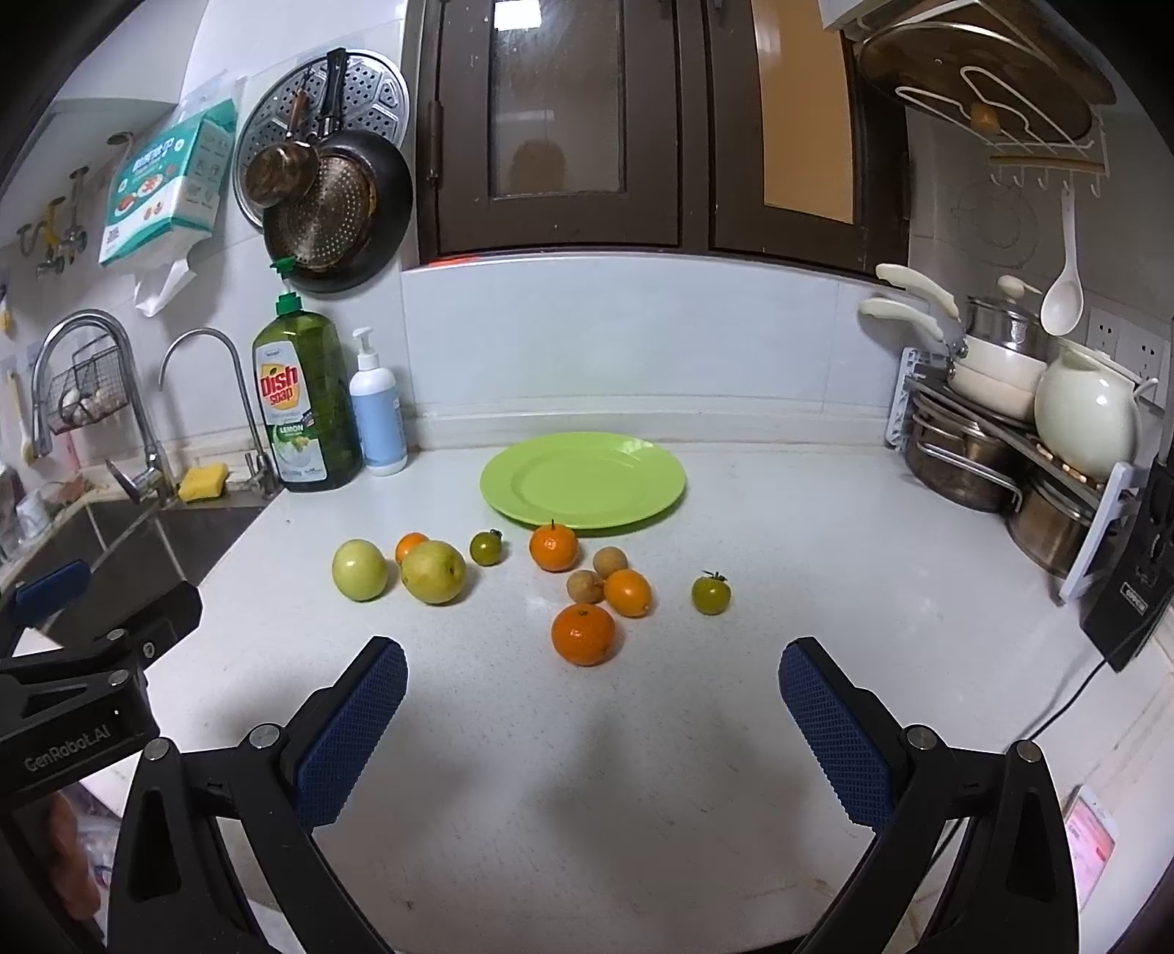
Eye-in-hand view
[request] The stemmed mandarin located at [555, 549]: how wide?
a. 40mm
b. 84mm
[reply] a
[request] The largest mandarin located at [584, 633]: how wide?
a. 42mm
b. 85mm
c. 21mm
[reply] a
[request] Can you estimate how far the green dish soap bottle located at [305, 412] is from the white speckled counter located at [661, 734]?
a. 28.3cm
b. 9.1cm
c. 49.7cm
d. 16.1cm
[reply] c
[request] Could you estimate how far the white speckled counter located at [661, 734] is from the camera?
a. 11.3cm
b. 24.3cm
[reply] b
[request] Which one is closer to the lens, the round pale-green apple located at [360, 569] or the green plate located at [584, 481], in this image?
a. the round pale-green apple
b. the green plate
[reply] a
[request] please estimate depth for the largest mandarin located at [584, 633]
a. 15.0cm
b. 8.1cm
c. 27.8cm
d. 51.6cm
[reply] c
